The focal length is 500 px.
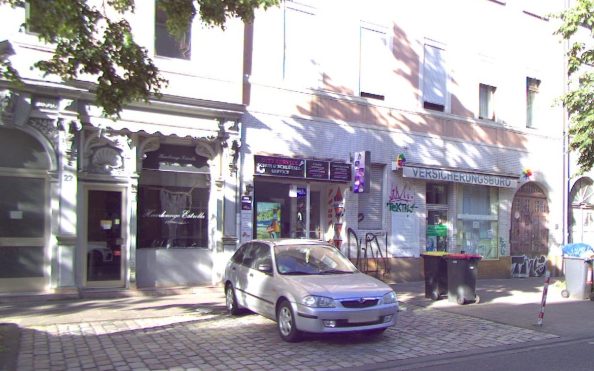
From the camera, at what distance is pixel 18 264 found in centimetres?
1082

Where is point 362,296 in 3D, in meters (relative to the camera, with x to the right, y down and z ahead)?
(0.92, 1.48, 6.78)

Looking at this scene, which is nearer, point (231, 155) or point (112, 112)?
point (112, 112)

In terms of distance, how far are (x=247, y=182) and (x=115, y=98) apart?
5517 mm

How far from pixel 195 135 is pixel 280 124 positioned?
7.66 ft

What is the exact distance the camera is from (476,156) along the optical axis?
1677cm

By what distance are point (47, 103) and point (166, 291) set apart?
4.60 m

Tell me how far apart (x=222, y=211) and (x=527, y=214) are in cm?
1190

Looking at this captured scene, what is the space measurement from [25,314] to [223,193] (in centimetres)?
515

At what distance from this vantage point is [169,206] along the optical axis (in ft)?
41.5

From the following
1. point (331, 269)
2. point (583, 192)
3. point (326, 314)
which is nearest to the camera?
point (326, 314)

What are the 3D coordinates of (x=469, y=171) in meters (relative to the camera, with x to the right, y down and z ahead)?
(5.66, -0.44, 16.16)

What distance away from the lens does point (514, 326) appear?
313 inches

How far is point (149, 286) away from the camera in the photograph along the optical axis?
11802 millimetres

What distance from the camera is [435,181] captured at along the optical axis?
16591mm

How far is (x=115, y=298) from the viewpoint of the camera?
34.9 ft

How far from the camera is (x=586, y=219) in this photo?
20530 millimetres

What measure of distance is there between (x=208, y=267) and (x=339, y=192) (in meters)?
4.29

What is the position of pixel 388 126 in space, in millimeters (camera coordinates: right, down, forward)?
(2793, -1698, 15106)

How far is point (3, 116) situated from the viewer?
1053 cm

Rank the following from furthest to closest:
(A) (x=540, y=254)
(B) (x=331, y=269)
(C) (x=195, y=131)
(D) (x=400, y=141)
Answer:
1. (A) (x=540, y=254)
2. (D) (x=400, y=141)
3. (C) (x=195, y=131)
4. (B) (x=331, y=269)

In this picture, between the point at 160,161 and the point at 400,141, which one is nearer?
the point at 160,161

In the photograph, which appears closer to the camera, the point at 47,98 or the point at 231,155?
the point at 47,98
